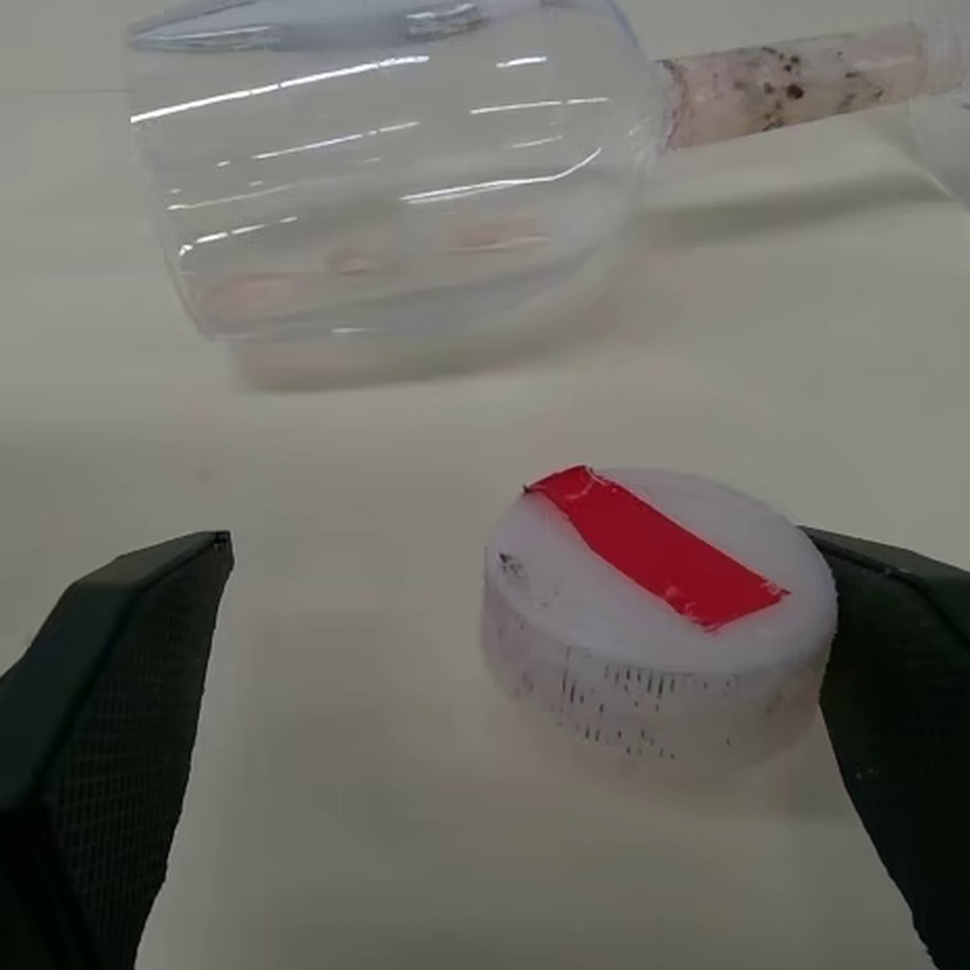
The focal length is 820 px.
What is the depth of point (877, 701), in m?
0.080
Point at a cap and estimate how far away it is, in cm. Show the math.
Pixel: (655, 609)
Edges: (483, 595), (827, 652)
Size in pixels = √((827 - 483)² + (652 - 595)²) = 349 px
Real size ≈ 3.5 cm
Depth = focal length × real size / size in pixels = 820 × 3.5 / 349 = 8.2 cm
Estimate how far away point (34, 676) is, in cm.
6.5
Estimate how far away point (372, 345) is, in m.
0.187
